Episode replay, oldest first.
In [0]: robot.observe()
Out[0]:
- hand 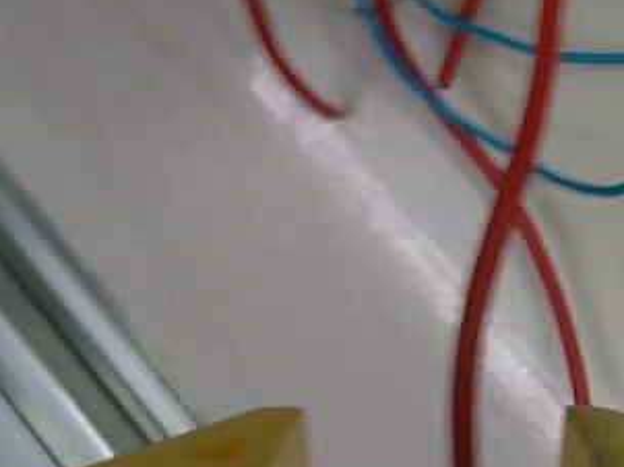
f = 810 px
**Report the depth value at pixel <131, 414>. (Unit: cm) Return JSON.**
{"answer_cm": 20.6}

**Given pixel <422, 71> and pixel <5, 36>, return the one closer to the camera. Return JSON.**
{"answer": "pixel <422, 71>"}

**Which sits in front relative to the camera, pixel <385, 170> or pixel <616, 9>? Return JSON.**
{"answer": "pixel <616, 9>"}

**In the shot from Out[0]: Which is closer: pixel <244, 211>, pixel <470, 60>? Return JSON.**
{"answer": "pixel <470, 60>"}

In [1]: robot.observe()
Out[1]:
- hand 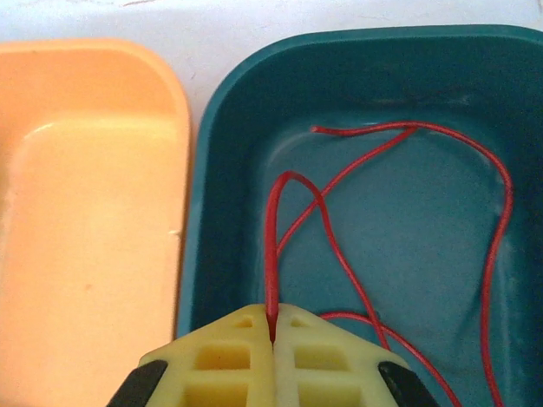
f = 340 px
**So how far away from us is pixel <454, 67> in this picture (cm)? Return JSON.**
{"answer_cm": 14.9}

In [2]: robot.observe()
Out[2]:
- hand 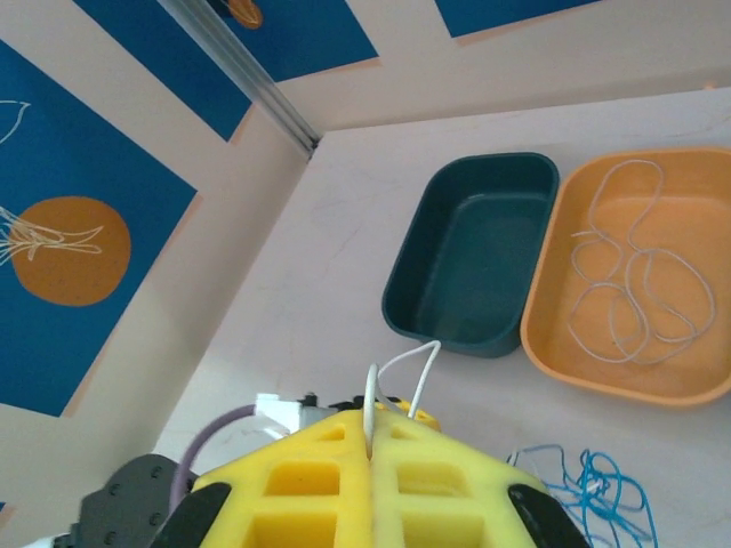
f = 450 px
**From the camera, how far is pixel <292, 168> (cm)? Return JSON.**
{"answer_cm": 94.0}

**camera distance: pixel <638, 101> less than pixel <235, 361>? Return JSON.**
{"answer": true}

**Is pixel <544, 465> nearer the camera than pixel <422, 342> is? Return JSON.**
{"answer": true}

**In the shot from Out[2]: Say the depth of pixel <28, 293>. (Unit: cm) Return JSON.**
{"answer_cm": 60.9}

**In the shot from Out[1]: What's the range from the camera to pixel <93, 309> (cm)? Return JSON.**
{"answer_cm": 20.1}

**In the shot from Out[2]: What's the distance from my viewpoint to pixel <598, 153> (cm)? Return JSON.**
{"answer_cm": 53.7}

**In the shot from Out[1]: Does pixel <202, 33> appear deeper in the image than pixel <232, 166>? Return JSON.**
{"answer": true}

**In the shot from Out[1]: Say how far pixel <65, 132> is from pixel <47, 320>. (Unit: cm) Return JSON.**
{"answer_cm": 11.9}

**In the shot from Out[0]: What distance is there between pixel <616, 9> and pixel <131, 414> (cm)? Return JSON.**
{"answer_cm": 14.5}

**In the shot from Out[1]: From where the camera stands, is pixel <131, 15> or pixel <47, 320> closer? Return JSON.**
{"answer": "pixel <47, 320>"}

